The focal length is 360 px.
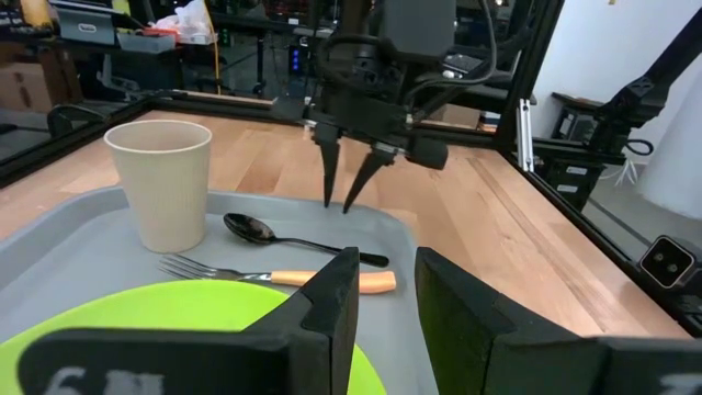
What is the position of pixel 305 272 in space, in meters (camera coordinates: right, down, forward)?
(-0.045, 0.066, 0.326)

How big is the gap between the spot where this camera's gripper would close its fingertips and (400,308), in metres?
0.218

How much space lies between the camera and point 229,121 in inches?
26.61

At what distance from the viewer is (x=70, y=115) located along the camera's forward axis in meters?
0.526

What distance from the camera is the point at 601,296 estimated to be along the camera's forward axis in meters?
0.362

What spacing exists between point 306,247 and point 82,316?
0.631ft

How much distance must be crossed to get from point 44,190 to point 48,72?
2.787 meters

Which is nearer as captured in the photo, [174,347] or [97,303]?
[174,347]

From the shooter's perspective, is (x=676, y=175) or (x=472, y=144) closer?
(x=472, y=144)

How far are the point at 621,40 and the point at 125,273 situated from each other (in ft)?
11.286

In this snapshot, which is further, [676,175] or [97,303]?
[676,175]

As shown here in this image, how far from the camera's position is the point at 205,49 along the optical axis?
1.892 meters

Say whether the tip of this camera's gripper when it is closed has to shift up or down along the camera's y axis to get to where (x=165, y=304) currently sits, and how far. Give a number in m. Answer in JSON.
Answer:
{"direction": "down", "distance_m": 0.056}

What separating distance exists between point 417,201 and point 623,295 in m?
0.252

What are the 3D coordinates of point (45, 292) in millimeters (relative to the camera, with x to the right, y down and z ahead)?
(-237, 71, 269)

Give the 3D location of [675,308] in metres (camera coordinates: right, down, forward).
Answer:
(0.322, 0.109, 0.352)

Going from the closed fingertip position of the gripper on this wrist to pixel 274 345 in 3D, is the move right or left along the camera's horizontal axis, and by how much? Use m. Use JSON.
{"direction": "left", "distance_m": 0.018}

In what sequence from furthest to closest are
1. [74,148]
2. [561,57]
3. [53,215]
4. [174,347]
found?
[561,57] > [74,148] > [53,215] > [174,347]

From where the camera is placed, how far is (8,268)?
0.272 m

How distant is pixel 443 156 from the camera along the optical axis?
37.3 cm

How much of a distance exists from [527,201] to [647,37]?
120.61 inches

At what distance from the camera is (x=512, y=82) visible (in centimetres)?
67.2

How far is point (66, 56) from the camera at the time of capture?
2505 millimetres

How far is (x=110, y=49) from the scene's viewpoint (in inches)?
60.05

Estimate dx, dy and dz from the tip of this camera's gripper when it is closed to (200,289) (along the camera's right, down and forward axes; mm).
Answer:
(-126, 48, 156)

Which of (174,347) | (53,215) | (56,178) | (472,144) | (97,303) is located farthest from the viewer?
(472,144)

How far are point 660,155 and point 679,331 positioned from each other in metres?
3.578
